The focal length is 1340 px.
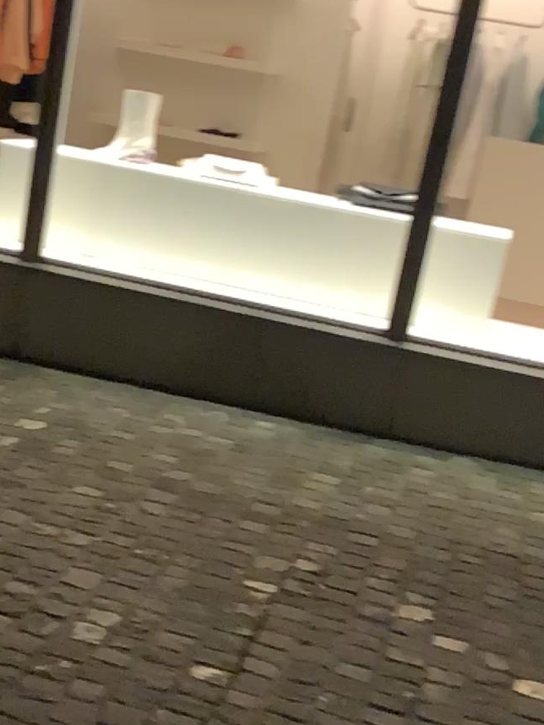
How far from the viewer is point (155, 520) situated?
3.89 m

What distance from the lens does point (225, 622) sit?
10.9 feet

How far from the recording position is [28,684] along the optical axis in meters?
2.81

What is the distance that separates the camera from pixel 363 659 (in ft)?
10.7

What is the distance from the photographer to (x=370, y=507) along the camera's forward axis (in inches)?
172

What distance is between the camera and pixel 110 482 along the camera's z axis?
415 centimetres
